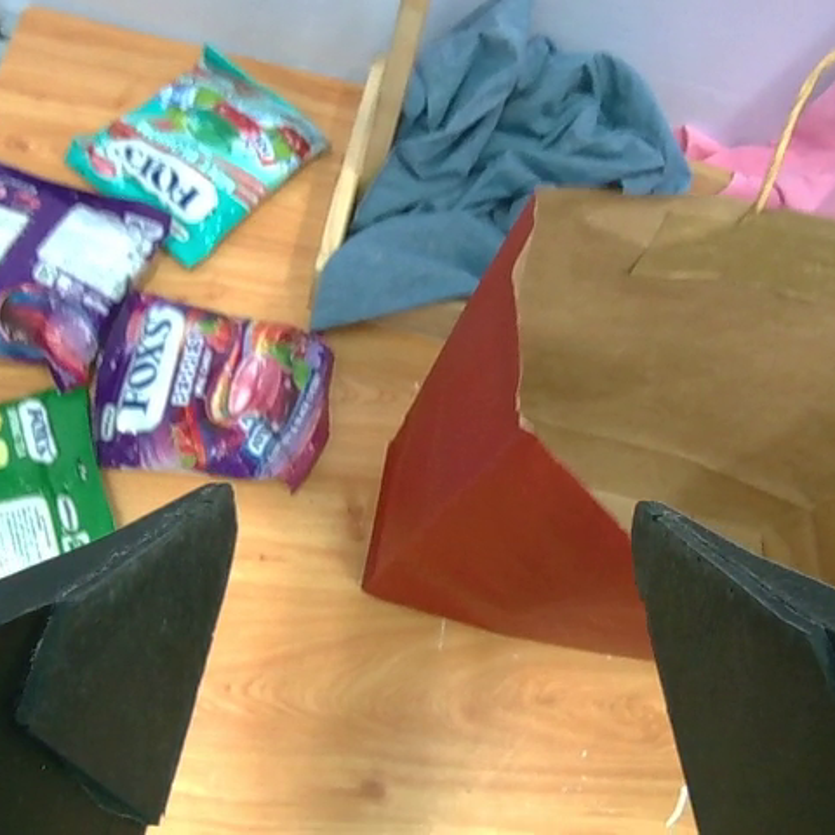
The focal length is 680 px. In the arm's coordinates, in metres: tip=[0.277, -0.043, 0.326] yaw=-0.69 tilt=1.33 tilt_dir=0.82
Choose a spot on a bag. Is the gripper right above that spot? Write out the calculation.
Bag: at (757, 369)
Going straight down, the gripper lands at: (311, 663)
Gap right in the picture ≈ 0.245 m
Gap up in the picture ≈ 0.168 m
Picture right, in the arm's axes = (cos(yaw), sin(yaw)) = (cos(-0.69), sin(-0.69)) = (0.771, -0.637)
Picture up, in the arm's axes = (-sin(yaw), cos(yaw)) = (0.637, 0.771)
Move = gap right × picture right + gap up × picture up = 0.245 × (0.771, -0.637) + 0.168 × (0.637, 0.771) = (0.296, -0.027) m
New position = tip + move = (0.277, -0.043) + (0.296, -0.027) = (0.573, -0.070) m
Length of the move = √(0.296² + (-0.027)²) = 0.297 m
Lined up (within 0.02 m)? 0.297 ≥ 0.02, so no
